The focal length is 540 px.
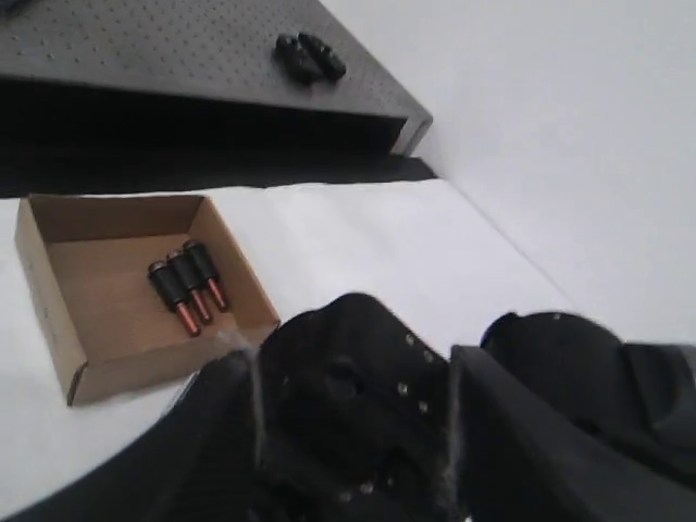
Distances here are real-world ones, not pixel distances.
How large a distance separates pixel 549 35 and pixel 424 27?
0.704 feet

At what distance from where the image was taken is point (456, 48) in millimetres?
824

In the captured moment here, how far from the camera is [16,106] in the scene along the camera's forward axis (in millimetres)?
495

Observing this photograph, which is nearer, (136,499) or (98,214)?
(136,499)

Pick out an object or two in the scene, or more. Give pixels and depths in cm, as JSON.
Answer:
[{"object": "cardboard box", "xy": [64, 314], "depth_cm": 33.7}]

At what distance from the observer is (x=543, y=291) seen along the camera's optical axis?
0.750 meters

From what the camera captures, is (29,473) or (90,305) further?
(90,305)

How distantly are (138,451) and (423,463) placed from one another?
0.295 feet

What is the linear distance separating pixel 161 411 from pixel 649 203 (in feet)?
1.939

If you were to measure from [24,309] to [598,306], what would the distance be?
659mm

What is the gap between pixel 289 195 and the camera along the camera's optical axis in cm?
63.2

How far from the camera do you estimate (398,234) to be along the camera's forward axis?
683 millimetres

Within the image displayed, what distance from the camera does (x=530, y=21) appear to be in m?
0.735

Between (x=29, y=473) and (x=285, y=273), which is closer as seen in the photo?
(x=29, y=473)

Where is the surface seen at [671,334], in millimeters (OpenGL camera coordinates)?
(394, -118, -663)

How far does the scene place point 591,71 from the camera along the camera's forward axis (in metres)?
0.686

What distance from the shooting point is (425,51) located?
866 millimetres

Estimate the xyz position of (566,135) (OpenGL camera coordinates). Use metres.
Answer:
(0.289, 0.136, -0.720)
